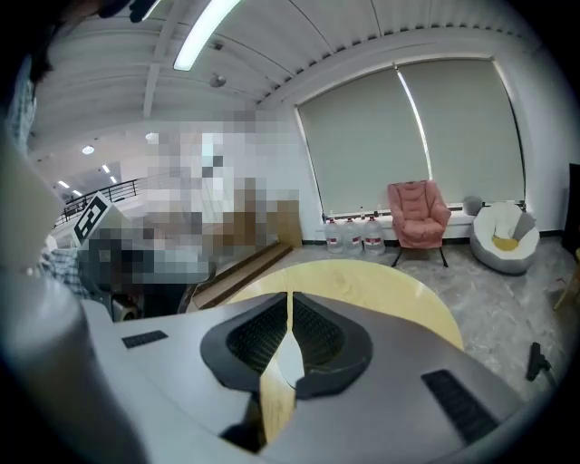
the camera and the pink armchair near [417, 210] less than 200 centimetres apart?
Answer:
yes
depth from camera for the table near [381, 281]
A rough figure will do. Say it as you would aloud.
Answer:
thirty-three centimetres
what is distance of the point at [250, 165] to the camera
A rough figure will do. Say it as you would aloud.
Answer:
two hundred eighty-two centimetres
i need the depth for the point at [285, 251]
A rough figure will do. Say it as you would aloud.
Answer:
two hundred forty-one centimetres
From where this photo was taken, how far away is the point at [313, 260]? A rough figure will do. Say it as you would aloud.
Answer:
one hundred ninety-three centimetres
The point at [324, 196] vs the point at [391, 209], which is nearer the lens?
Answer:
the point at [391, 209]
Tell me how far into the scene the point at [230, 186] sits, measured from the camera. A rough figure will do. Say it as you would aloud.
Answer:
two hundred ninety-six centimetres
